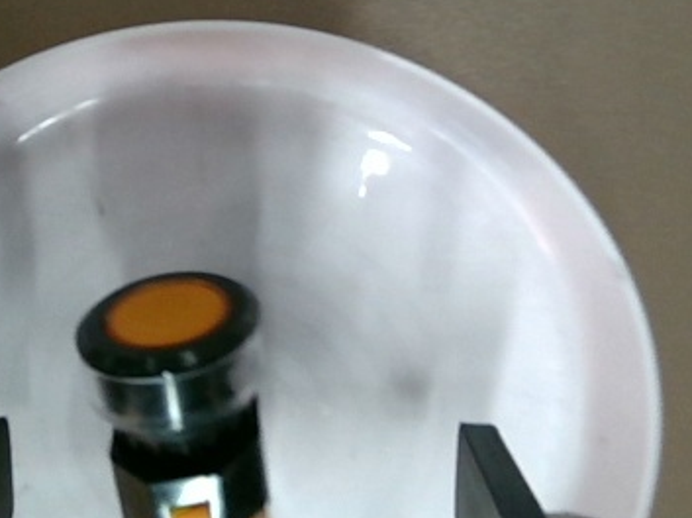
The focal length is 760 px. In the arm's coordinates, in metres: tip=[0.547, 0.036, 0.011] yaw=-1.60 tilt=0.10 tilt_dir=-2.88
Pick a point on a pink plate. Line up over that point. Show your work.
Pink plate: at (444, 242)
Spot straight below the gripper: (241, 442)
Offset right in the picture ~ 0.045 m
Offset up in the picture ~ 0.041 m
Picture right, in the arm's axes = (cos(yaw), sin(yaw)) = (cos(-1.60), sin(-1.60)) = (-0.029, -1.000)
Picture up, in the arm's axes = (-sin(yaw), cos(yaw)) = (1.000, -0.029)
Move = offset right * picture right + offset up * picture up = 0.045 * (-0.029, -1.000) + 0.041 * (1.000, -0.029) = (0.040, -0.046) m
New position = tip + move = (0.547, 0.036) + (0.040, -0.046) = (0.587, -0.010) m
Length of the move = sqrt(0.040**2 + (-0.046)**2) = 0.061 m
Lined up to begin with (within 0.02 m)? 0.061 >= 0.02, so no
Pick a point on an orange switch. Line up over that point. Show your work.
Orange switch: at (173, 436)
Spot straight below the gripper: (241, 442)
Offset right in the picture ~ -0.011 m
Offset up in the picture ~ 0.017 m
Picture right, in the arm's axes = (cos(yaw), sin(yaw)) = (cos(-1.60), sin(-1.60)) = (-0.029, -1.000)
Picture up, in the arm's axes = (-sin(yaw), cos(yaw)) = (1.000, -0.029)
Move = offset right * picture right + offset up * picture up = -0.011 * (-0.029, -1.000) + 0.017 * (1.000, -0.029) = (0.017, 0.011) m
New position = tip + move = (0.547, 0.036) + (0.017, 0.011) = (0.564, 0.047) m
Length of the move = sqrt(0.017**2 + 0.011**2) = 0.02025 m
Lined up to begin with (within 0.02 m)? 0.02025 >= 0.02, so no
